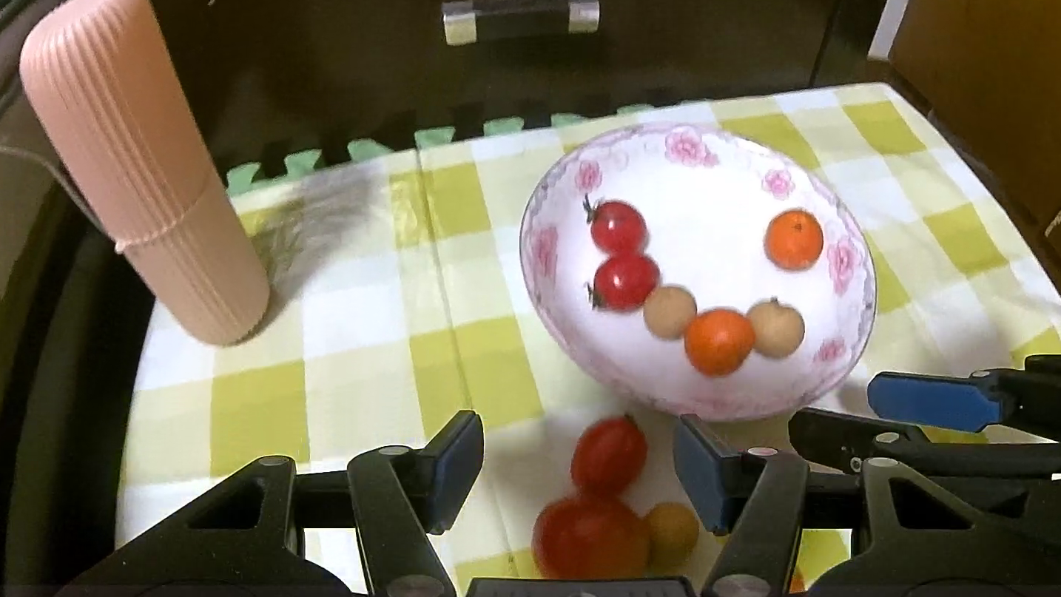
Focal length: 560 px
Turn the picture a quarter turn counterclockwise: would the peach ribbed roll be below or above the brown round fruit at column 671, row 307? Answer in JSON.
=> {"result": "below"}
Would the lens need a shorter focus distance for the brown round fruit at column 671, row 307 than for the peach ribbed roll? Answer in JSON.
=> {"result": "no"}
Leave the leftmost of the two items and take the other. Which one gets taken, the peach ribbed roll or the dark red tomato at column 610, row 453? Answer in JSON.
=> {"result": "the dark red tomato"}
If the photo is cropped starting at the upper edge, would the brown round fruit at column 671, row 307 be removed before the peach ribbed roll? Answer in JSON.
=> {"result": "no"}
